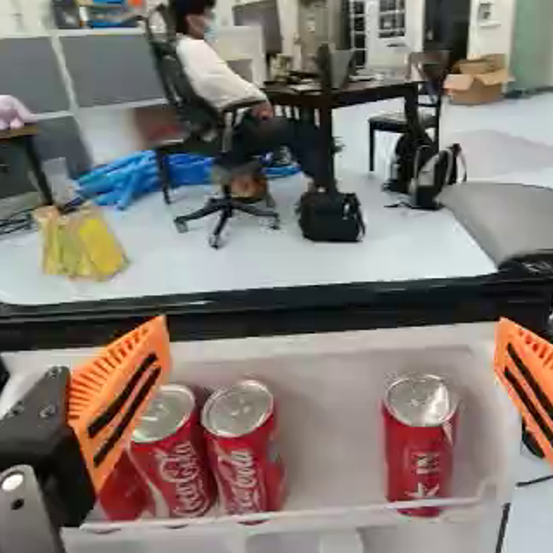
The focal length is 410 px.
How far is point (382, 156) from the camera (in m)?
3.858
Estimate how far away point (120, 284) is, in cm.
201.9
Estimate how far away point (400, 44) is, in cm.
709.2
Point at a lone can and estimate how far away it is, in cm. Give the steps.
Position in the image: (420, 446)
Endpoints: (420, 374), (420, 498)
Size in the image = 498 - 374 = 124 px
True size ~ 9.1 cm
Distance from the camera = focal length * true size / size in the image = 410 * 9.1 / 124 = 30.1 cm
